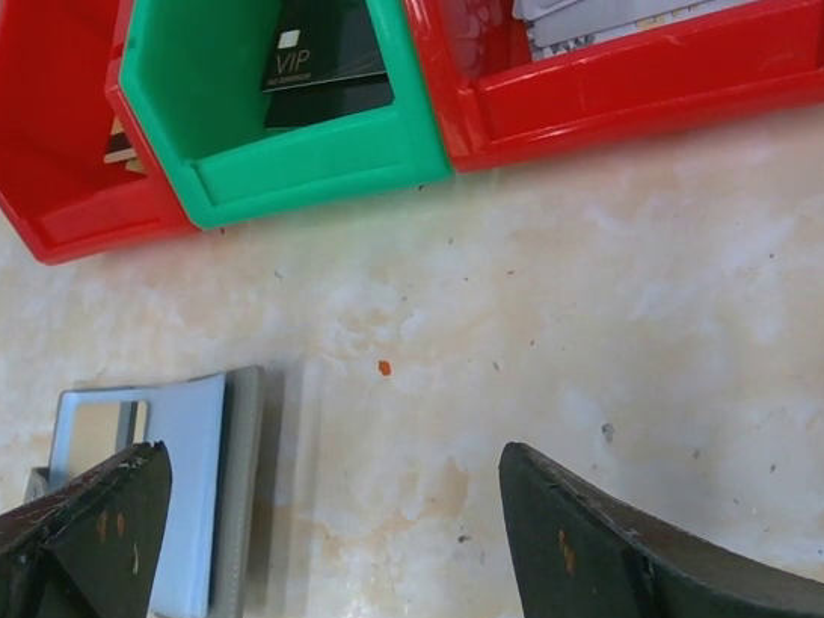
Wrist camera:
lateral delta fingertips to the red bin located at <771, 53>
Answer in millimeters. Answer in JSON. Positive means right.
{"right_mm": 117}
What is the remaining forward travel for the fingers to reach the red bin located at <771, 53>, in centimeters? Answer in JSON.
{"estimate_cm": 9.3}
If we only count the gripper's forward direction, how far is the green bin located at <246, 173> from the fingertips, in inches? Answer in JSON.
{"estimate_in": 5.8}
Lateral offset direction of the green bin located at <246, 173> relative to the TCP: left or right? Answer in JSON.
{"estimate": "left"}
